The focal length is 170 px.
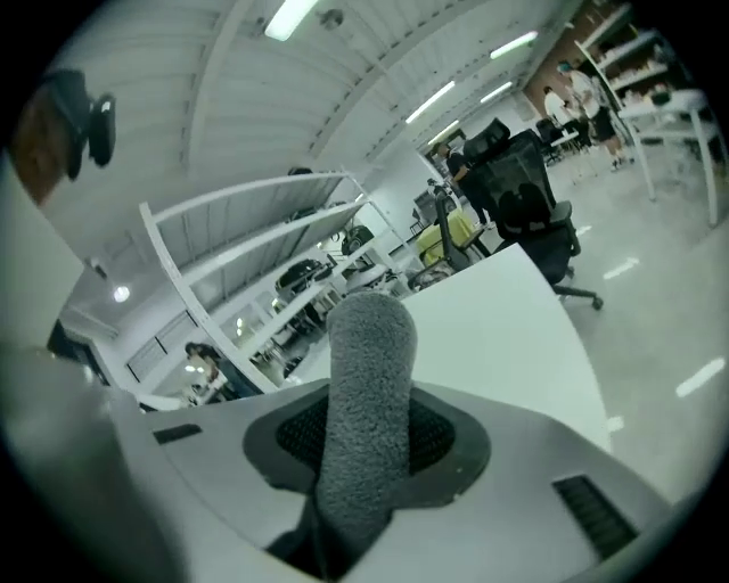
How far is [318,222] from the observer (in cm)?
135.3

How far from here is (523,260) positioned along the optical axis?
287mm

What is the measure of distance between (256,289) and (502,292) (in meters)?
7.340

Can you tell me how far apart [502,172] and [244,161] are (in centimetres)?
271.0

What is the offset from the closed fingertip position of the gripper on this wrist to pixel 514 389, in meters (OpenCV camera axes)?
(0.174, 0.058, 0.038)

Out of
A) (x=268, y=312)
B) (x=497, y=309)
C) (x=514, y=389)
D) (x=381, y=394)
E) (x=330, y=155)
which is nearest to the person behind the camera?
(x=381, y=394)

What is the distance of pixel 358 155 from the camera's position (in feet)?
11.354

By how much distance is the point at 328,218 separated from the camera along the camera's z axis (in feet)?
4.652

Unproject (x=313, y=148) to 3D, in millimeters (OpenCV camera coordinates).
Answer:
(-876, -2358, 2267)

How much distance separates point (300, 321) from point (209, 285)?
13.633 feet

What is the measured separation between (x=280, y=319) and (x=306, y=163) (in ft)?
9.936

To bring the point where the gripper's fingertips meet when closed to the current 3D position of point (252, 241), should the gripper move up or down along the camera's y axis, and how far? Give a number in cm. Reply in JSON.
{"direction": "up", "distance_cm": 33.5}

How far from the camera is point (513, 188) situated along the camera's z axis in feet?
2.493

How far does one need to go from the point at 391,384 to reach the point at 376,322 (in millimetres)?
27

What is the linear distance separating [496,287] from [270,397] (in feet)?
1.280

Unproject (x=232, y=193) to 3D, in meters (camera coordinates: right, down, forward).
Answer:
(-0.860, -0.638, 0.845)

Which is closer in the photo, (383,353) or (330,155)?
(383,353)

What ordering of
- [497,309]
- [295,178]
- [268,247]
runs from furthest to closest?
[295,178] → [268,247] → [497,309]

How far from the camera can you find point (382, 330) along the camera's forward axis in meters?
0.076

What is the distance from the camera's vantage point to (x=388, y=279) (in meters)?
1.526

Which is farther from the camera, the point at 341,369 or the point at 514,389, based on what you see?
the point at 514,389

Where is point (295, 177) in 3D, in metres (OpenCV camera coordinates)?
(-0.616, -0.992, 1.253)

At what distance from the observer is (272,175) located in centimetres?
221.6

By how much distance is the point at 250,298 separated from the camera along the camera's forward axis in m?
5.888

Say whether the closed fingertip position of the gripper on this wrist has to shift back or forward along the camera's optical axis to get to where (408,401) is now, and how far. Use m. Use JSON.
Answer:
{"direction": "back", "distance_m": 0.037}

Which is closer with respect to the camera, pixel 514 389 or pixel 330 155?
pixel 514 389

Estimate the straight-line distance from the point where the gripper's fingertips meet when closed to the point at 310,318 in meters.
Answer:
4.747
